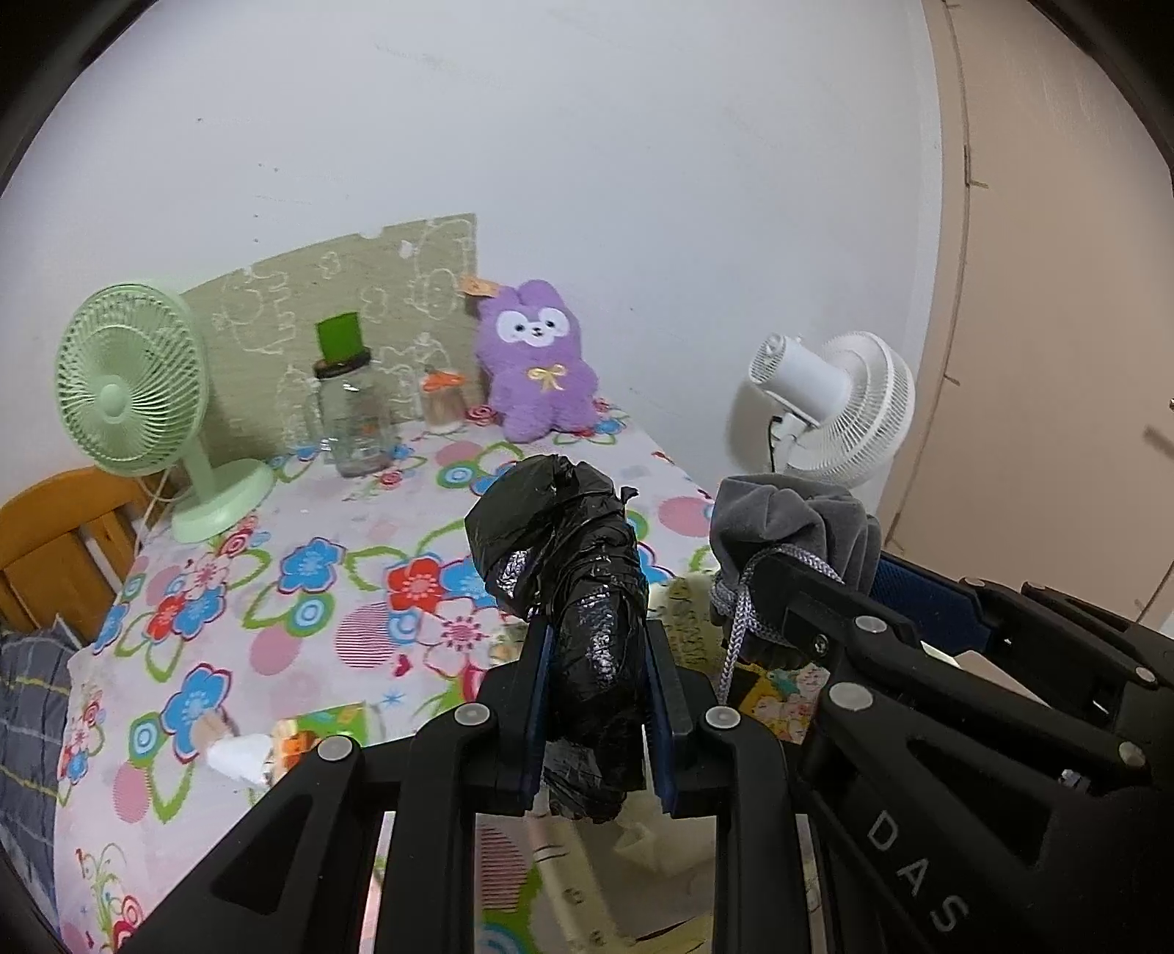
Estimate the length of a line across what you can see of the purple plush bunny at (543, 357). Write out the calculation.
Physical span ~ 11.7 cm
Opposite edges: (489, 372), (580, 348)
Span in pixels = sqrt((580 - 489)**2 + (372 - 348)**2) = 94 px
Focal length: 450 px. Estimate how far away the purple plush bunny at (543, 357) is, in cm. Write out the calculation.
Depth = focal length * physical span / span in pixels = 450 * 11.7 / 94 = 56.0 cm
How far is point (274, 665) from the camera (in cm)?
27.2
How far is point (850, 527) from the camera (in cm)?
11.0
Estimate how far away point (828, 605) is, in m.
0.092
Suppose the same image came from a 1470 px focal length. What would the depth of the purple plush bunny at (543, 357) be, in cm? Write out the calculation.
Depth = focal length * physical span / span in pixels = 1470 * 11.7 / 94 = 183.0 cm
